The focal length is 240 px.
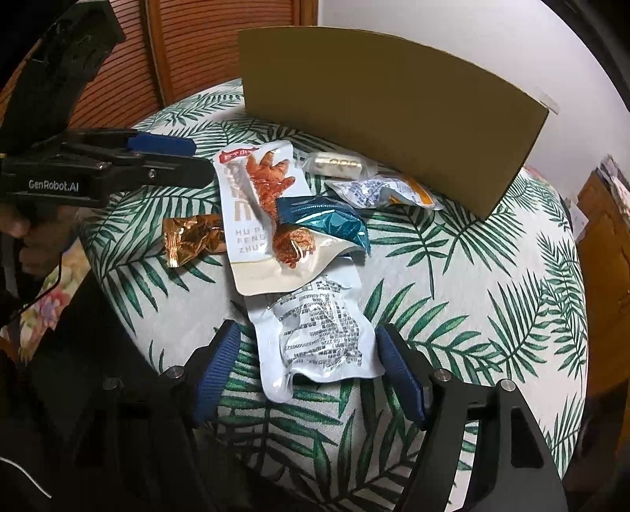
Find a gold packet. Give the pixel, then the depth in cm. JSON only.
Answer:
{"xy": [193, 238], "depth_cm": 13.9}

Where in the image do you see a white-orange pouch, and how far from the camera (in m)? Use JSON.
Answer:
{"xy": [386, 193], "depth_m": 0.159}

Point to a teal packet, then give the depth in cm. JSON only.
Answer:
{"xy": [327, 225], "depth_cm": 13.5}

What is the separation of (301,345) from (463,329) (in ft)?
0.332

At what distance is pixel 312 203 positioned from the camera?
5.57 inches

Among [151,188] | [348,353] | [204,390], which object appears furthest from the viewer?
[151,188]

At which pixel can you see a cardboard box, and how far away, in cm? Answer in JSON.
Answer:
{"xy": [386, 106], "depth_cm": 16.4}

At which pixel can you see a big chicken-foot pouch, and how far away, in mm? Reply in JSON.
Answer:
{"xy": [264, 213], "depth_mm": 146}

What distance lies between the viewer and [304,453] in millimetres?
87

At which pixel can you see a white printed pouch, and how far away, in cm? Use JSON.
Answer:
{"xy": [319, 335], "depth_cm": 10.7}

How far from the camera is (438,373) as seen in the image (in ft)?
0.234

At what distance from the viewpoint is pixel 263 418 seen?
9.6cm

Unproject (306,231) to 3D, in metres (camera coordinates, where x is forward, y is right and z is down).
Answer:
(0.131, -0.001, -0.016)

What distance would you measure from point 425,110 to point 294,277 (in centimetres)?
16.1

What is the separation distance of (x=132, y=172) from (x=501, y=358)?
0.239 metres

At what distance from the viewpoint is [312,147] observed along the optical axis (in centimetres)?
22.3

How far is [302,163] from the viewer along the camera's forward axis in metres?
0.203

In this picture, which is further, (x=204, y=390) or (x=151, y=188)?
(x=151, y=188)

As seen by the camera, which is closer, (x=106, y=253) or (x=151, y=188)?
(x=106, y=253)

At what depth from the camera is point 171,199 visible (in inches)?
7.07

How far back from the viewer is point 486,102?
10.8 cm

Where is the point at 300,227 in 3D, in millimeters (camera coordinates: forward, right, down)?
(131, -5, -18)

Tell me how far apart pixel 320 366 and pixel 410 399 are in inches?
1.72
